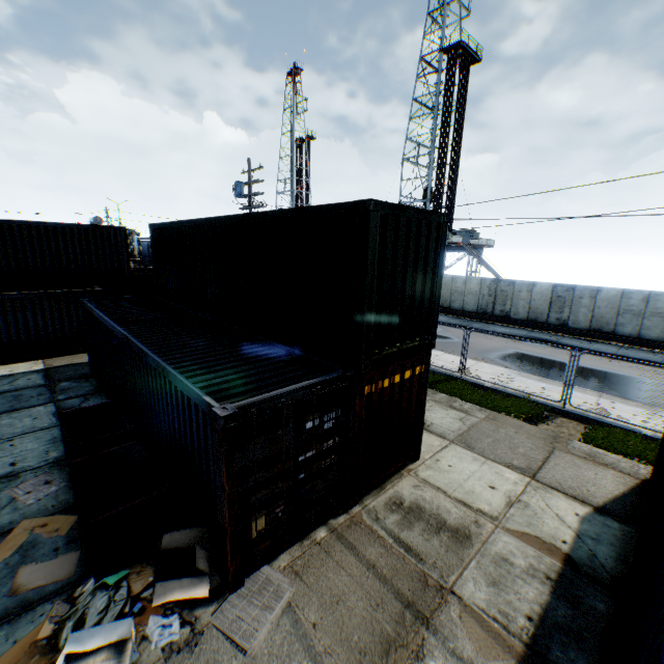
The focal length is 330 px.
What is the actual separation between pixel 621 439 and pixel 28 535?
14.7m

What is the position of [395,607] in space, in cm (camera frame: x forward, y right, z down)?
(498, 96, 413)

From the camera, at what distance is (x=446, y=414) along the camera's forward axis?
11000mm

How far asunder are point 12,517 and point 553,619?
31.3ft

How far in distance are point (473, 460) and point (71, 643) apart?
8268mm

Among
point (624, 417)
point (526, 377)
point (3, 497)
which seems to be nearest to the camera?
point (3, 497)

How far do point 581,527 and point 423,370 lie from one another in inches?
167

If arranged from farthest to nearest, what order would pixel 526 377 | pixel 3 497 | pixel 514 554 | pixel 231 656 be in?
1. pixel 526 377
2. pixel 3 497
3. pixel 514 554
4. pixel 231 656

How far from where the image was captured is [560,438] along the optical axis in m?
9.77

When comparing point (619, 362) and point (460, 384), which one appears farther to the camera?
point (619, 362)

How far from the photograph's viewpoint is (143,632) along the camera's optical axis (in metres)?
4.56

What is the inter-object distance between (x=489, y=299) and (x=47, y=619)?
2776 centimetres

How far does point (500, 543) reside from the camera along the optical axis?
6152mm

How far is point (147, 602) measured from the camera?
4.95m

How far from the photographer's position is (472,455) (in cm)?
878

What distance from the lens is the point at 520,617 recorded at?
16.1ft

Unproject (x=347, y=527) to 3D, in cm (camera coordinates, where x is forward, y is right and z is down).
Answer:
(639, 29, 376)

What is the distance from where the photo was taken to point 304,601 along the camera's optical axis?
5.03 meters

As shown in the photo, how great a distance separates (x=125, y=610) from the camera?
4820mm

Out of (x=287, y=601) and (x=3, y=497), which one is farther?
(x=3, y=497)

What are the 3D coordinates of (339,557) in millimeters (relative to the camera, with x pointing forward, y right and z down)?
(5758, 135, 3914)

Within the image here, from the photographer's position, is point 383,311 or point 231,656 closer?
point 231,656

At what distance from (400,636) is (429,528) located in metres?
2.08
